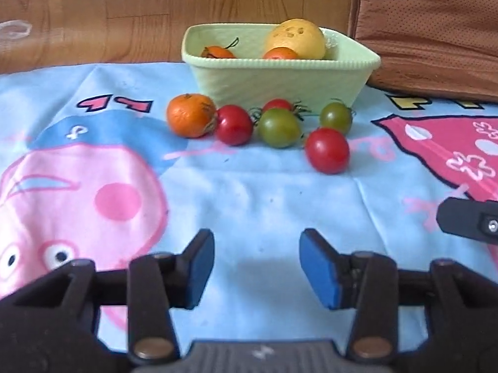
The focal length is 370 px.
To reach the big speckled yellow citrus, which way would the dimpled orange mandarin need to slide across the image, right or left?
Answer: right
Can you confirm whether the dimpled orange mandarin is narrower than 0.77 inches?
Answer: no
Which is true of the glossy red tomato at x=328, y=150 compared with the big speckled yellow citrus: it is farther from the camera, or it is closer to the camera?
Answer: closer
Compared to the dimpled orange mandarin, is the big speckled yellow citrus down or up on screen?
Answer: up
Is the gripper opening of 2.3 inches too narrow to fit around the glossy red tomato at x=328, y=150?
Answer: no
